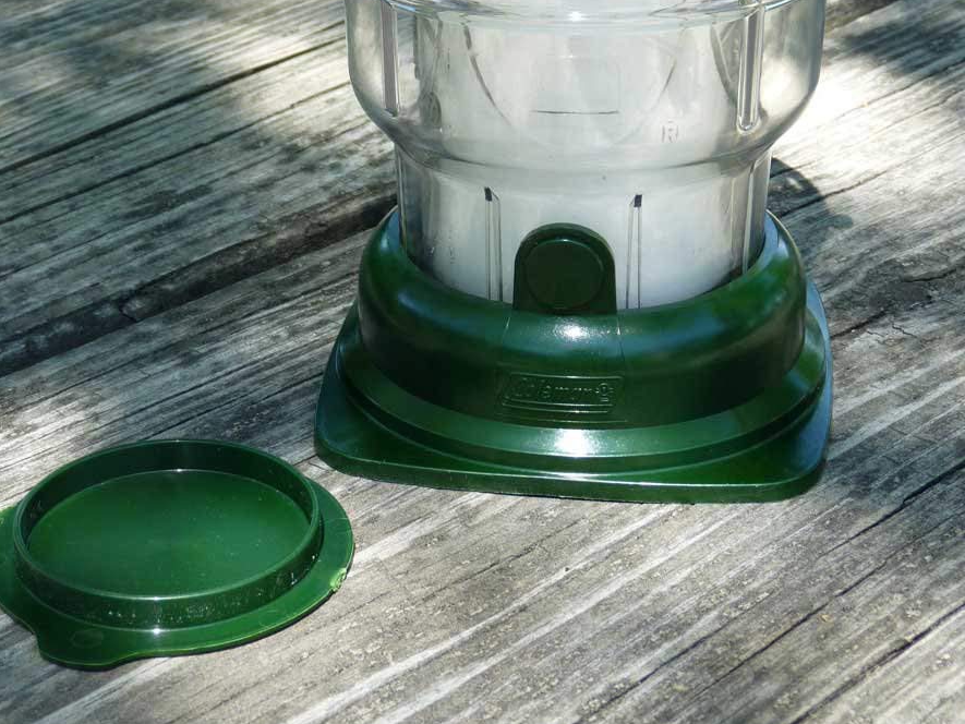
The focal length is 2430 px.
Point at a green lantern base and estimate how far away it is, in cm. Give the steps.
Pixel: (583, 387)
Opposite edges: (326, 383), (828, 391)
Size in pixels = √((828 - 326)² + (391 - 383)²) = 502 px
Physical size ≈ 9.8 cm
Distance from the camera = focal length · physical size / size in pixels = 2430 · 9.8 / 502 = 47.4 cm
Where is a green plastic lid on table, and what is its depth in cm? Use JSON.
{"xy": [165, 552], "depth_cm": 44.7}
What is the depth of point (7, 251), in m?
0.559
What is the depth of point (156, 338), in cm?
52.0
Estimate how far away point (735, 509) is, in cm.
45.8
